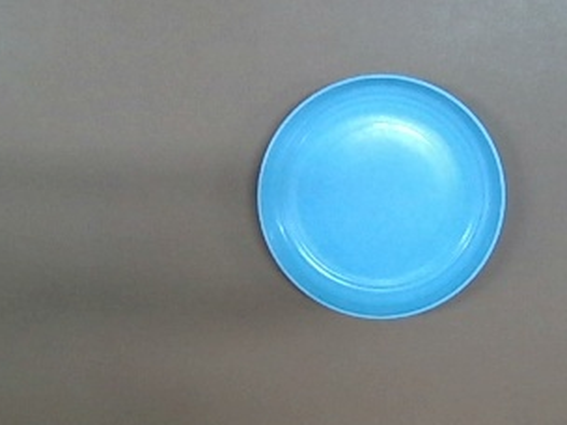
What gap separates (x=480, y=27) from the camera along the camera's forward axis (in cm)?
56.1

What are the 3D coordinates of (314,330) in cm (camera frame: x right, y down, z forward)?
(2.8, 10.4, 62.7)

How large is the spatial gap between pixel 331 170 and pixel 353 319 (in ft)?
0.431

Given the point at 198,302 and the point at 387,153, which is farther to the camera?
the point at 198,302

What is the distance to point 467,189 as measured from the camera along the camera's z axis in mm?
578

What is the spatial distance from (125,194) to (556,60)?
1.207 ft

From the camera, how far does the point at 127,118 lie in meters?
0.613

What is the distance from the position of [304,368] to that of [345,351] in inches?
1.58

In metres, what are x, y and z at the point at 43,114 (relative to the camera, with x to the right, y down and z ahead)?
(-0.195, -0.079, 0.623)

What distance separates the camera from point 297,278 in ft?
1.968

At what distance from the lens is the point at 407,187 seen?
23.07 inches

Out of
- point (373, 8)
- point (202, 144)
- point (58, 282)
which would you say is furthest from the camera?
point (58, 282)

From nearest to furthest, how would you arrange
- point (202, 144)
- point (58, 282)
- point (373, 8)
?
1. point (373, 8)
2. point (202, 144)
3. point (58, 282)

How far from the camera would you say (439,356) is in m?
0.616

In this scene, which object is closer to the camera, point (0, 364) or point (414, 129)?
point (414, 129)

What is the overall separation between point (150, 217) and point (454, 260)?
10.16 inches

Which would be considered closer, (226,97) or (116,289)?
(226,97)

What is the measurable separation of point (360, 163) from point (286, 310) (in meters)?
0.144

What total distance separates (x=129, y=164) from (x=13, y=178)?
0.101 meters

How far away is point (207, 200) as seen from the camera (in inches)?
24.30

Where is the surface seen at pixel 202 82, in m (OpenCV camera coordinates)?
(-0.063, -0.103, 0.599)

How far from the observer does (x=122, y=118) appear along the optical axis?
0.614m

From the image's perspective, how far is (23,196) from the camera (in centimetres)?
63.9
